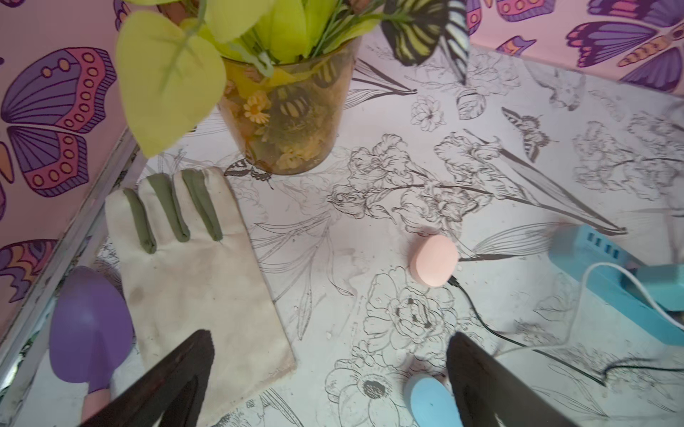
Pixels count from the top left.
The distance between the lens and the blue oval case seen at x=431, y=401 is 0.225 m.
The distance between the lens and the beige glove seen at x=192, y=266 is 0.260 m.
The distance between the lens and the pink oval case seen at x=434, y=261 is 0.269 m.
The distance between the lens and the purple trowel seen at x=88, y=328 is 0.232 m.
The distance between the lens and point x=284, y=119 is 0.224 m.
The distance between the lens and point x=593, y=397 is 0.258 m.
